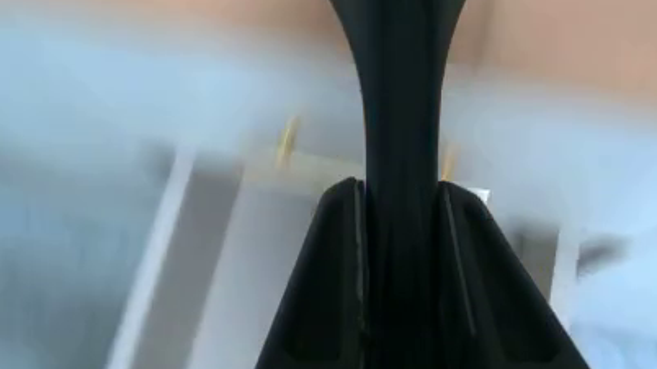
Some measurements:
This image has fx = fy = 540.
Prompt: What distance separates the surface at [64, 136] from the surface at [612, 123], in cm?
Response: 34.1

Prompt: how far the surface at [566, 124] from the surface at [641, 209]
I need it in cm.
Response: 9.6

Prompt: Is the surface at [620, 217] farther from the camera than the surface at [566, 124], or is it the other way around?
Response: surface at [620, 217]

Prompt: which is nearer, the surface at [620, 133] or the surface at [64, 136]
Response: surface at [620, 133]

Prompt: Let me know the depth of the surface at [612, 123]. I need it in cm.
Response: 19.1

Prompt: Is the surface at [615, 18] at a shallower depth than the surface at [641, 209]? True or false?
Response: true

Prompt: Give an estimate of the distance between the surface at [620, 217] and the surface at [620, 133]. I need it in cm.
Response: 9.9

